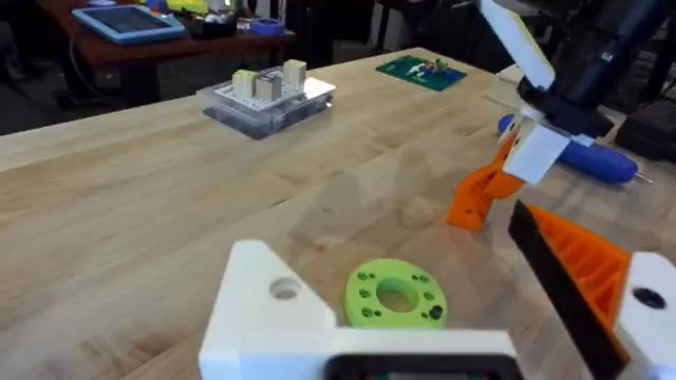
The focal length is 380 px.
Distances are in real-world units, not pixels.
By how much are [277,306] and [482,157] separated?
55.4 centimetres

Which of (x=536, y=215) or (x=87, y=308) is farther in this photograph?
(x=87, y=308)

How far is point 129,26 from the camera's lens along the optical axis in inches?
39.97

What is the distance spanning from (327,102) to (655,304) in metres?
0.599

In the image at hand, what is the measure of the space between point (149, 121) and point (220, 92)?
0.366ft

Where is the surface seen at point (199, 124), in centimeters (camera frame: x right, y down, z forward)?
(-20.2, -10.4, 57.3)

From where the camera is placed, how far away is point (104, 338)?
0.293m

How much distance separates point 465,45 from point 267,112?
6.276ft

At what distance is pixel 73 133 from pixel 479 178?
517 mm

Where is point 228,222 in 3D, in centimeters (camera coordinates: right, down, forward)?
(-11.3, 3.0, 41.1)

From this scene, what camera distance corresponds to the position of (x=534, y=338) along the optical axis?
339 millimetres

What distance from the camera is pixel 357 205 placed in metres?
0.460

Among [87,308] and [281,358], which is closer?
[281,358]

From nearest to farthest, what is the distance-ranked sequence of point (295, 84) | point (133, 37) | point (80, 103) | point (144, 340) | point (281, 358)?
point (281, 358) < point (144, 340) < point (295, 84) < point (133, 37) < point (80, 103)

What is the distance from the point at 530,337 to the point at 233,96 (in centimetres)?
47.2

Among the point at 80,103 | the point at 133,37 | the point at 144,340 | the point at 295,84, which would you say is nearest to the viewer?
the point at 144,340

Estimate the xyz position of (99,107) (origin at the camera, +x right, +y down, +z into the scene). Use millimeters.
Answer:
(-1272, -470, 2081)

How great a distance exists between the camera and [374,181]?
506 millimetres

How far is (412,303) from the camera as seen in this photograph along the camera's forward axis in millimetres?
341

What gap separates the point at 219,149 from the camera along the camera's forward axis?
0.523m

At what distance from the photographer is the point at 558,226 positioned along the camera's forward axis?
5.69 inches

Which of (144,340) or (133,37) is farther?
(133,37)

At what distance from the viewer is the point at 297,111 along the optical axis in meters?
0.602
